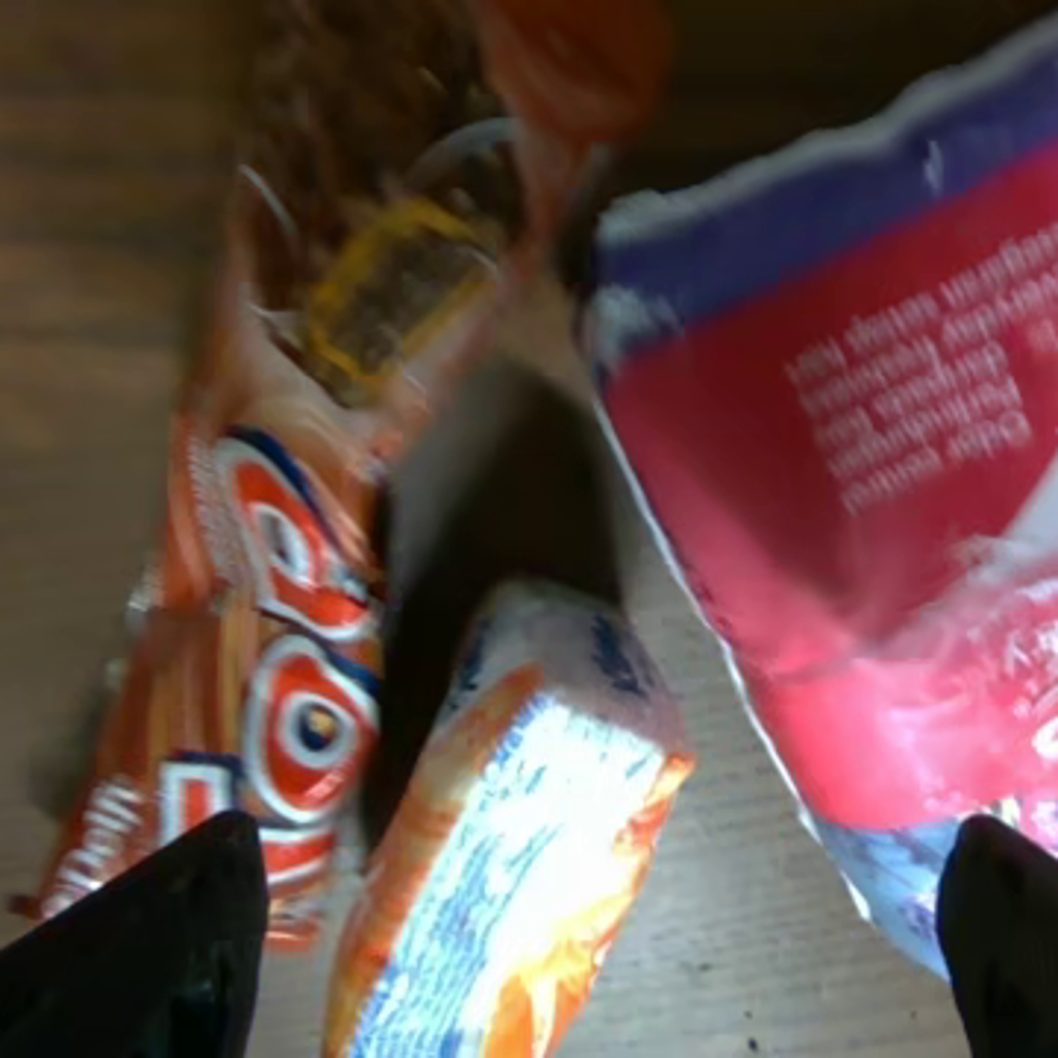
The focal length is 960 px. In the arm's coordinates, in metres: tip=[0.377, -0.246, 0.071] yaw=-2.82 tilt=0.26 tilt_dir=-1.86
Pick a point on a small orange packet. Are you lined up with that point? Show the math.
Small orange packet: pixel (445, 107)
Going straight down, the gripper lands at: (559, 743)
Error right in the image ≈ -0.012 m
Error up in the image ≈ 0.080 m
Image right, in the arm's axes = (cos(yaw), sin(yaw)) = (cos(-2.82), sin(-2.82)) = (-0.949, -0.316)
Image up, in the arm's axes = (-sin(yaw), cos(yaw)) = (0.316, -0.949)
Move = error right × image right + error up × image up = -0.012 × (-0.949, -0.316) + 0.080 × (0.316, -0.949) = (0.037, -0.072) m
Goal = tip + move = (0.377, -0.246) + (0.037, -0.072) = (0.414, -0.318) m
Length of the move = √(0.037² + (-0.072)²) = 0.081 m
Lined up (within 0.02 m)? 0.081 ≥ 0.02, so no
